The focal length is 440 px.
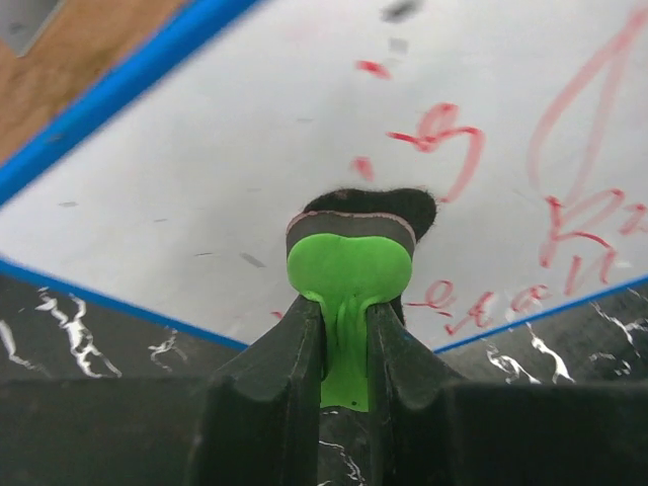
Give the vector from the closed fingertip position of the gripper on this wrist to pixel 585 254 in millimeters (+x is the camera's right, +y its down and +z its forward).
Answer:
(99, -15, 21)

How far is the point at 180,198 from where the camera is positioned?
0.121 m

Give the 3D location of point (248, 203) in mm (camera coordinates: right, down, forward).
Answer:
(-21, -11, 125)

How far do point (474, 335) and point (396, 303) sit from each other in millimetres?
119

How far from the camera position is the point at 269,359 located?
0.283ft

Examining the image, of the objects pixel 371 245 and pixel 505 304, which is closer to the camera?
pixel 371 245

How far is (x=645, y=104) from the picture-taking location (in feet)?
0.370

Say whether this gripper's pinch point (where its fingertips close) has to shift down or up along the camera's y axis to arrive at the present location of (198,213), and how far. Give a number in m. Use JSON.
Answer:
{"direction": "up", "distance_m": 0.028}

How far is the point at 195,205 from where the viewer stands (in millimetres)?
123

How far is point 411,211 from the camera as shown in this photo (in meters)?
0.134

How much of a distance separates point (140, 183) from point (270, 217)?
36 mm

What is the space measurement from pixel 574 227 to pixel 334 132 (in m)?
0.101

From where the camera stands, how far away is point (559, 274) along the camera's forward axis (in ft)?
0.597

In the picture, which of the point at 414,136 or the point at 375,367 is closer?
the point at 375,367

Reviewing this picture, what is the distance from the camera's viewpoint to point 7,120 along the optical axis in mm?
285

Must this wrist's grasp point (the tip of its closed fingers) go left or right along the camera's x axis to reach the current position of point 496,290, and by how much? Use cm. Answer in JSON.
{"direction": "right", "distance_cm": 6.9}

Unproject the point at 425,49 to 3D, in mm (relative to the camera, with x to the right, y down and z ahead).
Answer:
(22, -43, 95)

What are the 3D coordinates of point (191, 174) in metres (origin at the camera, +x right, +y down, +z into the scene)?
(-0.034, -0.018, 0.115)

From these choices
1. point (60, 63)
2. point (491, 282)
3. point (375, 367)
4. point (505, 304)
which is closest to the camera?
point (375, 367)

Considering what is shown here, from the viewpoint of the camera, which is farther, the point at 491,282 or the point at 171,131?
the point at 491,282

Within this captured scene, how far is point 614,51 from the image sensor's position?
0.327 ft

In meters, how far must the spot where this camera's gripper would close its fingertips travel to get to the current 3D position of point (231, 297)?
0.042

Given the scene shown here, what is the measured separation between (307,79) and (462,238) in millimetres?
81

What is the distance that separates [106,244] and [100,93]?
4.8 centimetres

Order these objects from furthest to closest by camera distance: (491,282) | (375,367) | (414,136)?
(491,282) → (414,136) → (375,367)

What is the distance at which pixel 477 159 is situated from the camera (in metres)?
0.121

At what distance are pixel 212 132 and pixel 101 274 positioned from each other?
2.56 inches
